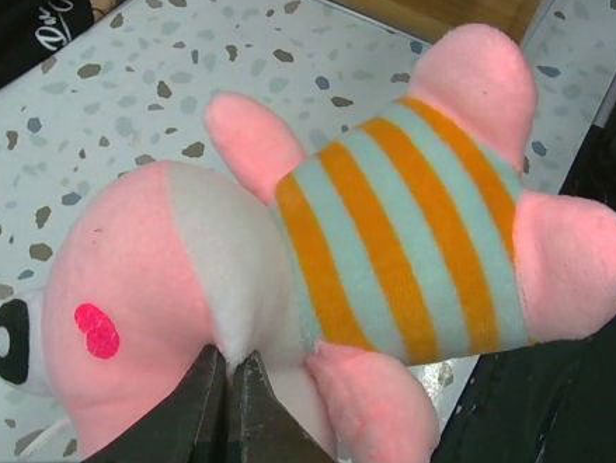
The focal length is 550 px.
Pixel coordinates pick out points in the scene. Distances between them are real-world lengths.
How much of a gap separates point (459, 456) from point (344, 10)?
0.41 metres

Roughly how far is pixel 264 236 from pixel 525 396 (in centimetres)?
31.6

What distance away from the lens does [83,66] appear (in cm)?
48.2

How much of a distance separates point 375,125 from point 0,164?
37.5 centimetres

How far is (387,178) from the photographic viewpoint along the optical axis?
0.16 metres

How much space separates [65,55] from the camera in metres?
0.49

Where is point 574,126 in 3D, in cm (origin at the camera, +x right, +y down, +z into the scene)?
(23.4, -9.2, 50.8)

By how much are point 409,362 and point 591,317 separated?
0.163ft

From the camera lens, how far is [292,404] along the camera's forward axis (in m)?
0.14

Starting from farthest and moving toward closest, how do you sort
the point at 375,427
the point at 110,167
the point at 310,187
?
the point at 110,167 > the point at 310,187 > the point at 375,427

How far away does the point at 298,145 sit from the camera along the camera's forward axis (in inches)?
7.39

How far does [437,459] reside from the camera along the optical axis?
0.37m

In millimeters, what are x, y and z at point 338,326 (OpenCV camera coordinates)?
(8, 27, 153)

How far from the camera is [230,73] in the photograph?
49.6cm

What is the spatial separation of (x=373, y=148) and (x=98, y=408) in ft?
0.36

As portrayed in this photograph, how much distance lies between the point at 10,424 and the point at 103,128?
0.25 metres

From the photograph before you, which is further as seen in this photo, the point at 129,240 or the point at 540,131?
the point at 540,131

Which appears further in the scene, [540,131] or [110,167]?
[540,131]

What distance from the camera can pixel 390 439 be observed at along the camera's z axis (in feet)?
0.45

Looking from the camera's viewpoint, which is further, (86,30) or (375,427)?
(86,30)

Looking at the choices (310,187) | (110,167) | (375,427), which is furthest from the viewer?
(110,167)

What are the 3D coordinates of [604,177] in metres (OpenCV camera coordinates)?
(0.244, -0.044, 0.476)

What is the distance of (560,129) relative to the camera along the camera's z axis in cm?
50.5
